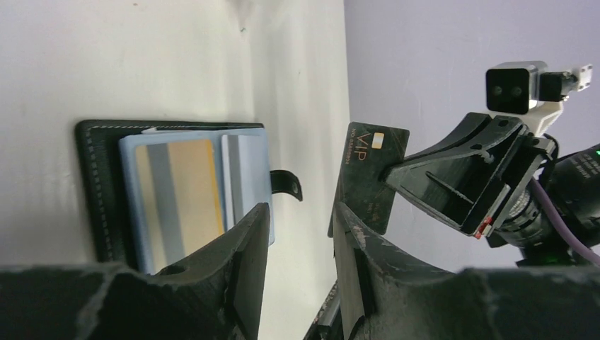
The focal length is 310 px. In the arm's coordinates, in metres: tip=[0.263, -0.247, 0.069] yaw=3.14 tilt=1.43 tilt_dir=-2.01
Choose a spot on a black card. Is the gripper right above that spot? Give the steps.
Black card: pixel (376, 143)
Going straight down, the gripper lands at: (203, 213)
Offset right in the picture ≈ 0.072 m
Offset up in the picture ≈ 0.052 m
Picture right, in the arm's axes = (cos(yaw), sin(yaw)) = (cos(3.14), sin(3.14)) = (-1.000, 0.002)
Picture up, in the arm's axes = (-sin(yaw), cos(yaw)) = (-0.002, -1.000)
Move = offset right × picture right + offset up × picture up = 0.072 × (-1.000, 0.002) + 0.052 × (-0.002, -1.000) = (-0.072, -0.052) m
Target = tip + move = (0.263, -0.247) + (-0.072, -0.052) = (0.191, -0.299) m
Length of the move = √((-0.072)² + (-0.052)²) = 0.089 m
Lined up (within 0.02 m)? 0.089 ≥ 0.02, so no
